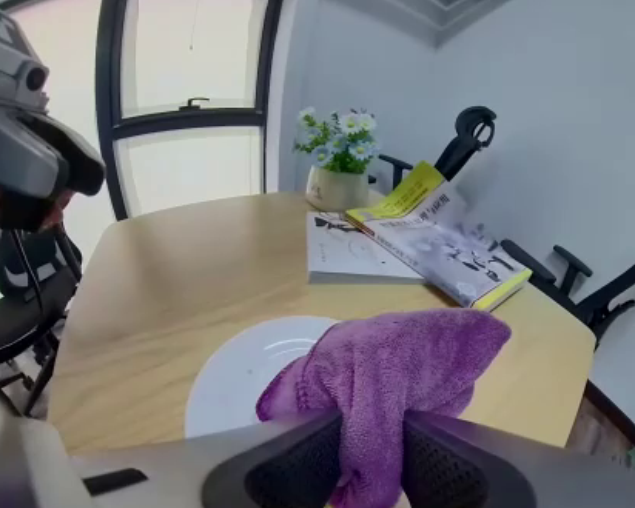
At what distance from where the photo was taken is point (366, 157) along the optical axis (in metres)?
0.356

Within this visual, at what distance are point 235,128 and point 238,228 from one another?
4.487 ft

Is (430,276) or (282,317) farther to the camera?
(430,276)

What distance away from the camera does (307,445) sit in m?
0.067

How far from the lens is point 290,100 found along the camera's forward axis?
3.998 ft

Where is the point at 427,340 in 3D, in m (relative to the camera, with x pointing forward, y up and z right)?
(0.100, -0.042, 0.054)

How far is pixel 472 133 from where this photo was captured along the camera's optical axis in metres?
0.872

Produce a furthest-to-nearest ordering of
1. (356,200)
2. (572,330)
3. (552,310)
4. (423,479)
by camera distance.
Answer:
1. (356,200)
2. (552,310)
3. (572,330)
4. (423,479)

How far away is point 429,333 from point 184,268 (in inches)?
11.15

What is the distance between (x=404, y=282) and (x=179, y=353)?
24.0cm

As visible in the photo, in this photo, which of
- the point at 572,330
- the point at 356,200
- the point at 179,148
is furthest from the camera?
the point at 179,148

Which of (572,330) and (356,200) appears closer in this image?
(572,330)

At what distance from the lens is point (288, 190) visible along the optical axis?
1476 mm

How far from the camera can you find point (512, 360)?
16.2 centimetres

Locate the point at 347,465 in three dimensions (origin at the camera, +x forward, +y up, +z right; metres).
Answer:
(0.077, -0.093, 0.008)

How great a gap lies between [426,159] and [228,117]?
51.20 inches

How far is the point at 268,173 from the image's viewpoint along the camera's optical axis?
1.528 meters

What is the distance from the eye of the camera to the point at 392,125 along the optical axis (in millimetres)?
1509

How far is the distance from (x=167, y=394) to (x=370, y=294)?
20.7 cm

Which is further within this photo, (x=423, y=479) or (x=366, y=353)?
(x=366, y=353)

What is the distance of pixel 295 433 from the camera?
70 mm

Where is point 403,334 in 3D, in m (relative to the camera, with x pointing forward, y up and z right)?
(0.104, -0.039, 0.041)

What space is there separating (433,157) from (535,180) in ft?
2.324
